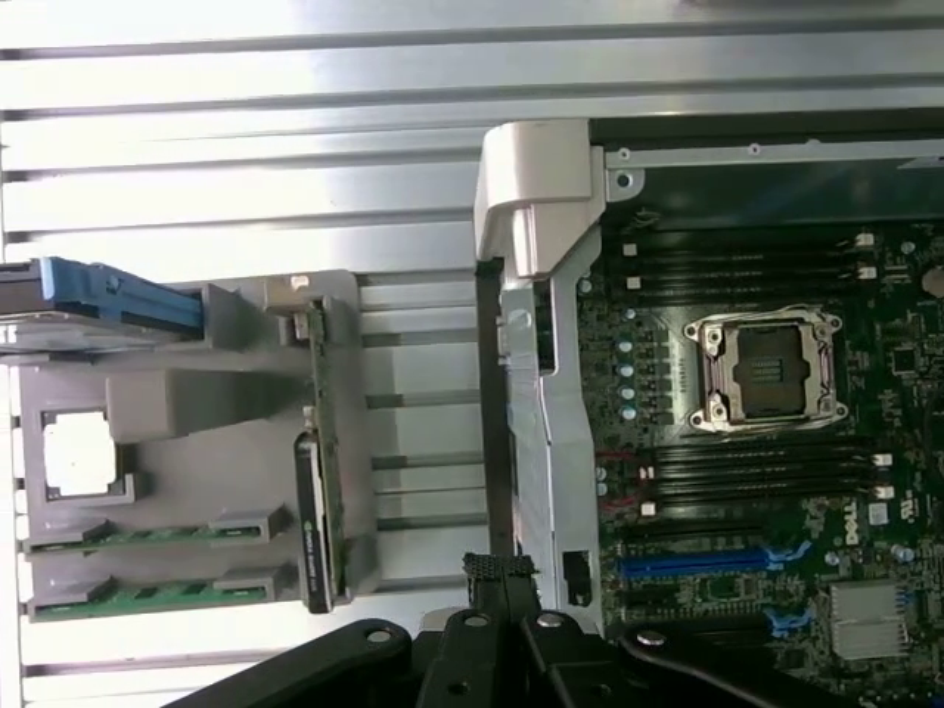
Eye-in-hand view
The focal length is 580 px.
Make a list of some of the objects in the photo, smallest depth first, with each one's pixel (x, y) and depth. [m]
- open computer chassis: [713, 348], 0.363 m
- green computer motherboard: [766, 406], 0.363 m

